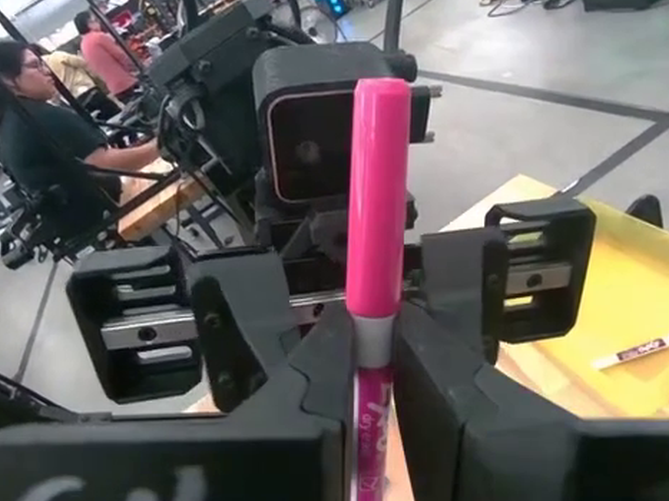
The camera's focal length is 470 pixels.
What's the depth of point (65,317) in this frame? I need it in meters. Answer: approximately 3.12 meters
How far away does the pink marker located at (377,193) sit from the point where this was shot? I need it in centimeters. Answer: approximately 9 centimeters
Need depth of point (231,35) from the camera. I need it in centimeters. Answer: approximately 21 centimeters
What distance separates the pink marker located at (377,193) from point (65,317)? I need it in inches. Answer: approximately 141 inches
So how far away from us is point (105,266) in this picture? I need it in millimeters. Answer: approximately 158 millimeters
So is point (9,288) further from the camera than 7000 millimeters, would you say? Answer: no
